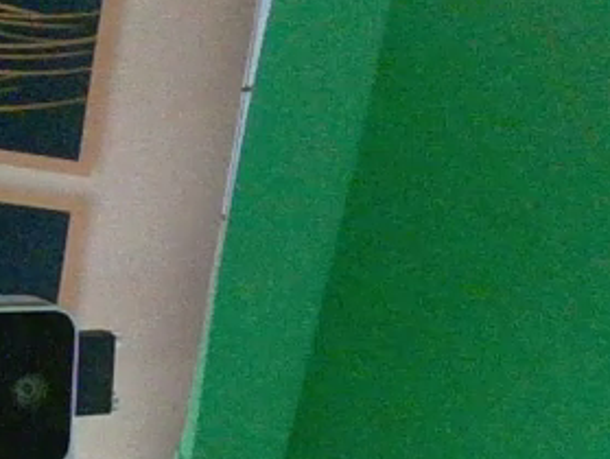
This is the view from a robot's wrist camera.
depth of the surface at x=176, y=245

73.3 cm

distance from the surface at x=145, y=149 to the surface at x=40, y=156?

8.7 cm

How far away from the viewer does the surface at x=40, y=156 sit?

69.1 cm

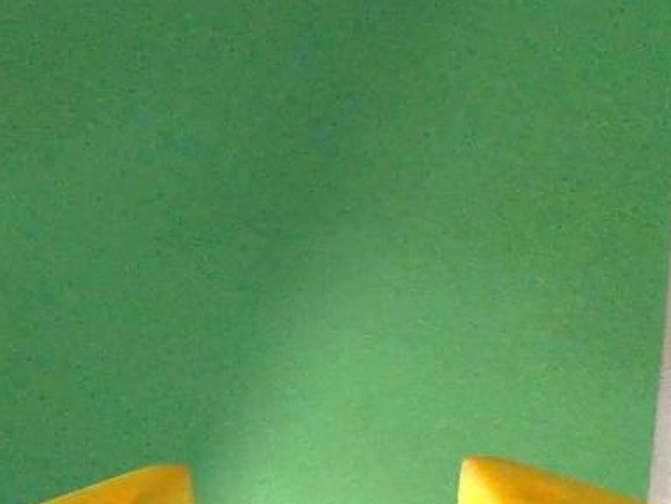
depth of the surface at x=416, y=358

12.9 cm

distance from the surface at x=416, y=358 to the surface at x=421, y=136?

4.0 cm

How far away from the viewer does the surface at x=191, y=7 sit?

13.8 cm

